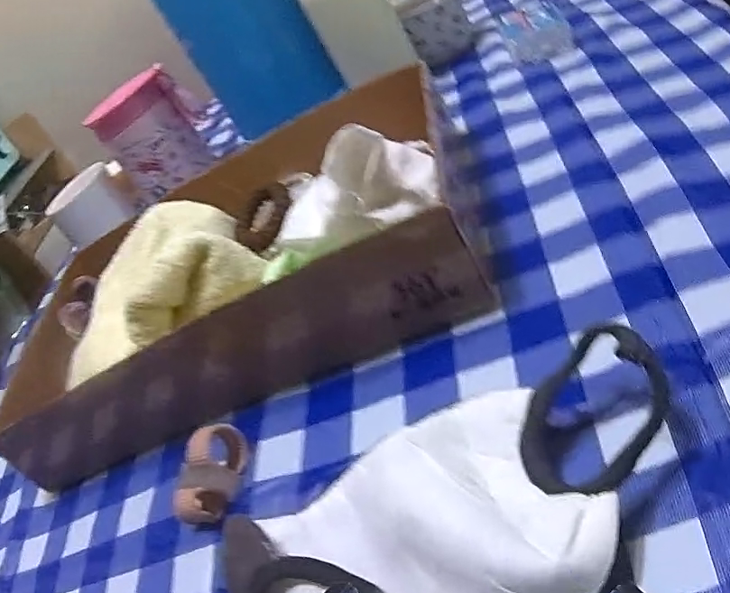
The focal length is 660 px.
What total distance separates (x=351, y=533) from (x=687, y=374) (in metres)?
0.15

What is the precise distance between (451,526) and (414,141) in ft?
1.11

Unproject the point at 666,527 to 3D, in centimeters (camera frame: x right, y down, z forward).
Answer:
(10.3, 7.8, 20.5)

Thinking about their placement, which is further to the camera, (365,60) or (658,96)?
(365,60)

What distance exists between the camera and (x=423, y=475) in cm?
24.3

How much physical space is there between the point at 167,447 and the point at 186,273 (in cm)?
10.4

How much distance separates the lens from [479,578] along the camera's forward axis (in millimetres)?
203

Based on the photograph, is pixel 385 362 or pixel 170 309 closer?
pixel 385 362

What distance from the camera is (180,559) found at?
316mm

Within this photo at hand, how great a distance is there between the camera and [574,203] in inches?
14.39

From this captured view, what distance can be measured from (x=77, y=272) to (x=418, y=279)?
0.36 meters

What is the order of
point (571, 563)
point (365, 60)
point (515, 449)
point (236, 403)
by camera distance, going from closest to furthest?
point (571, 563), point (515, 449), point (236, 403), point (365, 60)

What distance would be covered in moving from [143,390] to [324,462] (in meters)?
0.12

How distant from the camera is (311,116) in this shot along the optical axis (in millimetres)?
489

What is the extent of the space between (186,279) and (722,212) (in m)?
0.30

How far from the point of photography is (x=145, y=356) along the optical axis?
1.147 ft

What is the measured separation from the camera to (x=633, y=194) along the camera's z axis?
1.132 feet

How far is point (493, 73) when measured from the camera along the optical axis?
1.818 ft

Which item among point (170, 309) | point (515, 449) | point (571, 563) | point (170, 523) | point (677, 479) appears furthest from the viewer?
point (170, 309)

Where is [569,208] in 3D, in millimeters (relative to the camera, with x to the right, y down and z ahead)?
(111, -51, 362)

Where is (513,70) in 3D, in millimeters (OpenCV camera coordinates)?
(117, -195, 542)

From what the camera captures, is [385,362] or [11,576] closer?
[385,362]

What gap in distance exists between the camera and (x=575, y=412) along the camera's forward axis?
0.857ft
